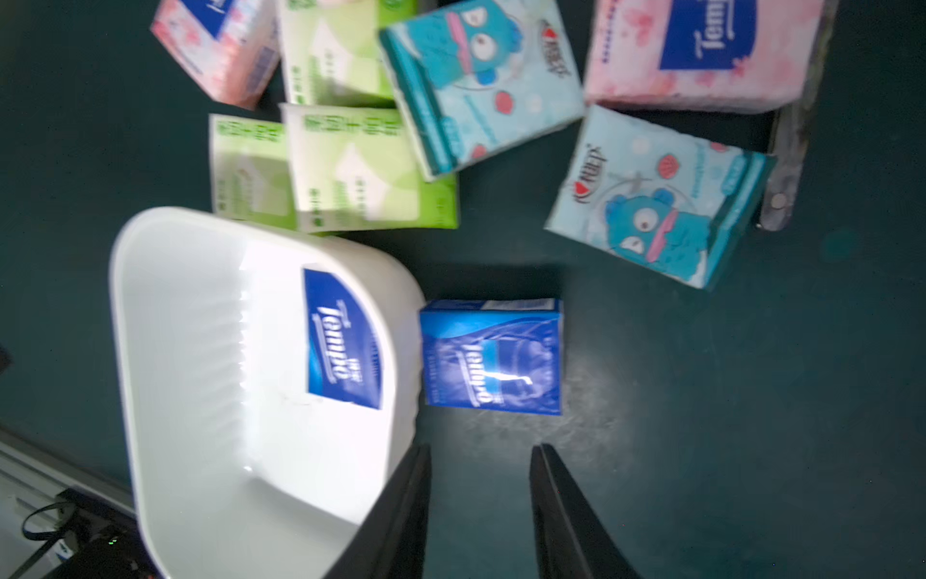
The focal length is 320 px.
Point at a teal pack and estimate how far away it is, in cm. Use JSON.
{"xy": [480, 63], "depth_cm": 12.5}
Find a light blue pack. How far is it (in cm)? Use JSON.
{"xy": [493, 351], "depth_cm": 16.3}
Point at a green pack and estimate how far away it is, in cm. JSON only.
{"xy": [358, 184], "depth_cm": 14.7}
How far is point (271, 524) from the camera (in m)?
0.239
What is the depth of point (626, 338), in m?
0.176
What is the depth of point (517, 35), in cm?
12.6
